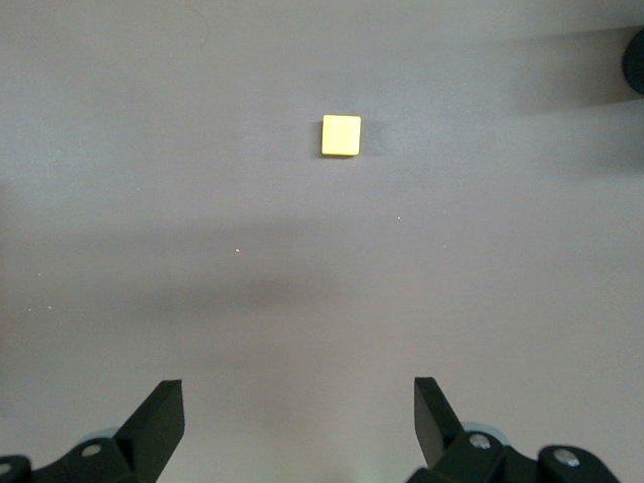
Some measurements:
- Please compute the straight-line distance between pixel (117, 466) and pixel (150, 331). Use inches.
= 23
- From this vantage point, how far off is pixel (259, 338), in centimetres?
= 62
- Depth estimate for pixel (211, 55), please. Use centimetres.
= 55
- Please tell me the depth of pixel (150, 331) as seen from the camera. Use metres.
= 0.62
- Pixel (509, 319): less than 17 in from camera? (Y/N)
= N
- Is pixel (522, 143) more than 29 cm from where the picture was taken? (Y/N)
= Y
